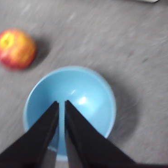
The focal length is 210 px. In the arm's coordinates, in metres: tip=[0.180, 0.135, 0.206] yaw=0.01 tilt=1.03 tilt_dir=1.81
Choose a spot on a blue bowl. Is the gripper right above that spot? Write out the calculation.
Blue bowl: pixel (87, 106)
Going straight down, the gripper lands at: (111, 159)
Offset right in the picture ≈ -0.025 m
Offset up in the picture ≈ 0.071 m
Picture right, in the arm's axes = (cos(yaw), sin(yaw)) = (cos(0.01), sin(0.01)) = (1.000, 0.010)
Picture up, in the arm's axes = (-sin(yaw), cos(yaw)) = (-0.010, 1.000)
Move = offset right × picture right + offset up × picture up = -0.025 × (1.000, 0.010) + 0.071 × (-0.010, 1.000) = (-0.026, 0.071) m
Target = tip + move = (0.180, 0.135) + (-0.026, 0.071) = (0.154, 0.206) m
Distance to move = √((-0.026)² + 0.071²) = 0.076 m
Lined up (within 0.02 m)? 0.076 ≥ 0.02, so no
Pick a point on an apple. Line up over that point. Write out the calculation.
Apple: pixel (13, 48)
Going straight down, the gripper lands at: (111, 159)
Offset right in the picture ≈ -0.130 m
Offset up in the picture ≈ 0.166 m
Picture right, in the arm's axes = (cos(yaw), sin(yaw)) = (cos(0.01), sin(0.01)) = (1.000, 0.010)
Picture up, in the arm's axes = (-sin(yaw), cos(yaw)) = (-0.010, 1.000)
Move = offset right × picture right + offset up × picture up = -0.130 × (1.000, 0.010) + 0.166 × (-0.010, 1.000) = (-0.132, 0.165) m
Target = tip + move = (0.180, 0.135) + (-0.132, 0.165) = (0.048, 0.300) m
Distance to move = √((-0.132)² + 0.165²) = 0.211 m
Lined up before moving (within 0.02 m)? 0.211 ≥ 0.02, so no
